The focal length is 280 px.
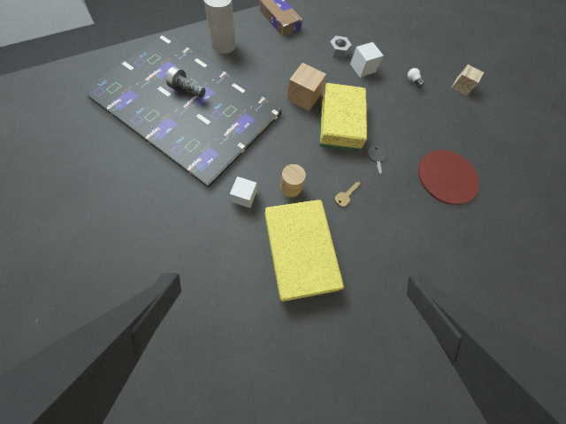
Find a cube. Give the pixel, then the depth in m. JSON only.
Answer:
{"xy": [305, 87], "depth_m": 0.400}

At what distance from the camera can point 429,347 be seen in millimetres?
323

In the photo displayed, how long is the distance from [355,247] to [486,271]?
0.175 metres

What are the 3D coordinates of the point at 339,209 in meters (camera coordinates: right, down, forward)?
(0.076, -0.003, 0.378)

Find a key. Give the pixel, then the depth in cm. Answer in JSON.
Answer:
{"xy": [345, 196], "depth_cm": 38.2}

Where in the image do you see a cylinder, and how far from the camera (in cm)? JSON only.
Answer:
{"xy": [292, 180], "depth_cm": 34.6}

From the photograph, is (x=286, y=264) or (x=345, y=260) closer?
(x=286, y=264)

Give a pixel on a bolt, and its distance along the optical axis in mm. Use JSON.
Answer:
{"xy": [181, 82], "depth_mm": 397}

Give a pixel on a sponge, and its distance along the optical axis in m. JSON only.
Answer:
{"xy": [302, 251], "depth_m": 0.325}

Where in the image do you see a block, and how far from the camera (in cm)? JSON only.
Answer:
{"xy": [243, 192], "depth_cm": 34.8}

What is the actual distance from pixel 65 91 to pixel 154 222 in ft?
0.846

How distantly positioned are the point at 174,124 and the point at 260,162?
0.437 feet

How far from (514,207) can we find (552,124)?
0.193m

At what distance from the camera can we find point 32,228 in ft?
1.108

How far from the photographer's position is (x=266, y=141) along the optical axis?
1.342 feet

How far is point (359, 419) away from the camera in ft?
0.960

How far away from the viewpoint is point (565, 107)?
482 mm

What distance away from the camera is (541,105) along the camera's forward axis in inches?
18.87

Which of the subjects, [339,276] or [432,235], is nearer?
[339,276]

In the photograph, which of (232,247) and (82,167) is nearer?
(232,247)

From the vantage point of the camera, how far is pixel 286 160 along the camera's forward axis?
1.313 feet

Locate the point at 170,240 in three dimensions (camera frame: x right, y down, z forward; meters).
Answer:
(-0.139, 0.036, 0.345)

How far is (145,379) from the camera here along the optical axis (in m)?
0.291
